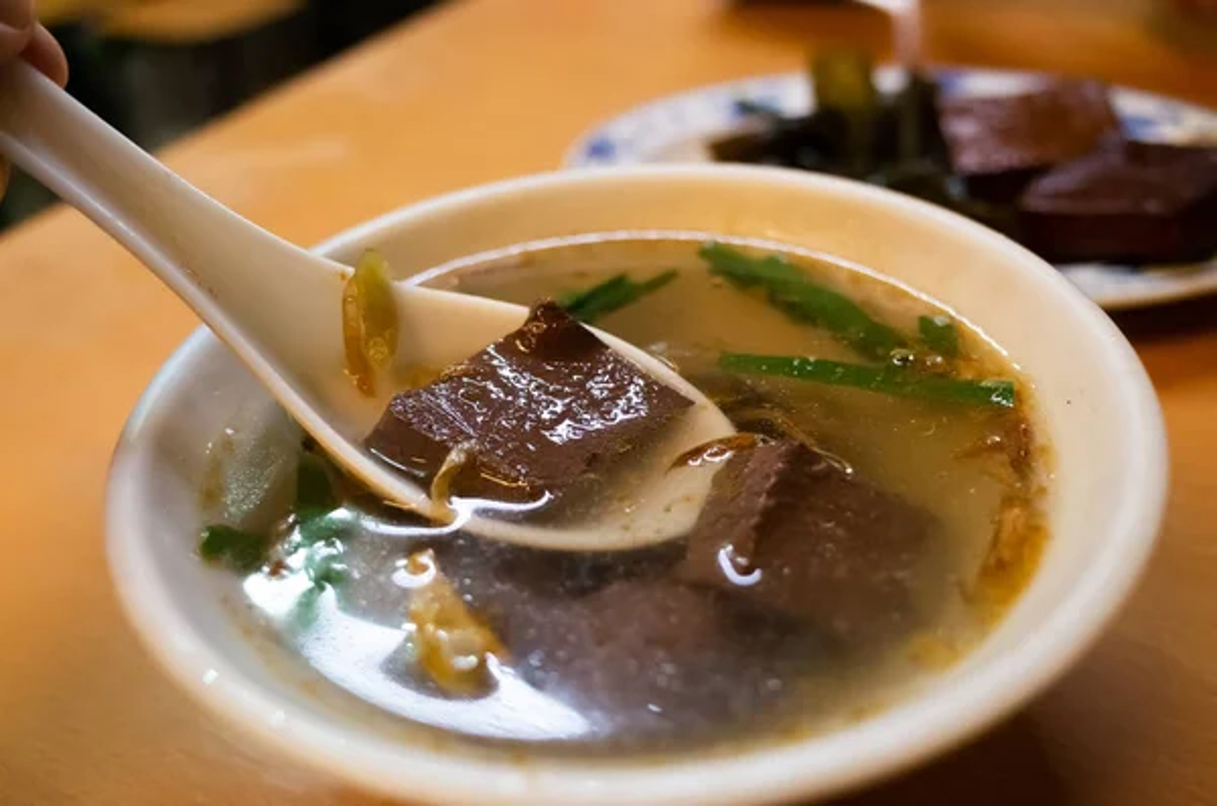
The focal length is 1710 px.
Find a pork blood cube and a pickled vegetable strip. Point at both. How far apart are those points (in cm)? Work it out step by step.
Pork blood cube: at (526, 413), depth ≈ 22.7 cm
Pickled vegetable strip: at (370, 321), depth ≈ 23.9 cm
Gap in the image plane ≈ 2.6 cm
Depth gap = 23.9 - 22.7 = 1.2 cm
Straight-line distance = sqrt(gap in the image plane^2 + depth gap^2) = sqrt(2.6^2 + 1.2^2) = 2.9 cm
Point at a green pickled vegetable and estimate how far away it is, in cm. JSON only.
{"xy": [875, 378], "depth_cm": 24.2}
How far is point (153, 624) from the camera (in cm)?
18.6
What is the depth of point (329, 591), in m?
0.212
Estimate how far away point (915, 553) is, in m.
0.207
